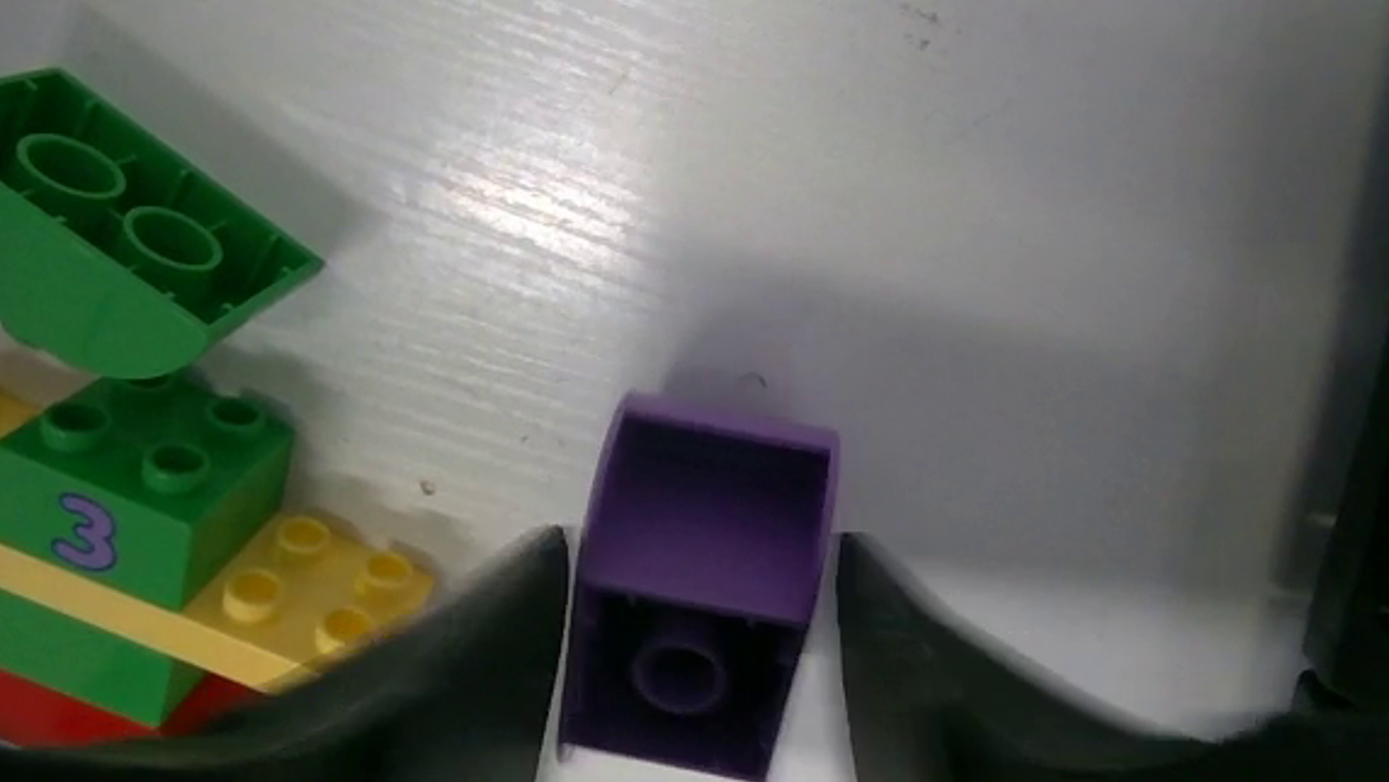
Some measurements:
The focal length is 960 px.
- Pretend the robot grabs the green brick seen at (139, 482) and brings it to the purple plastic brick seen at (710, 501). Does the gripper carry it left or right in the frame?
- right
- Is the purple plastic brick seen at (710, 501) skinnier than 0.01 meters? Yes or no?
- no
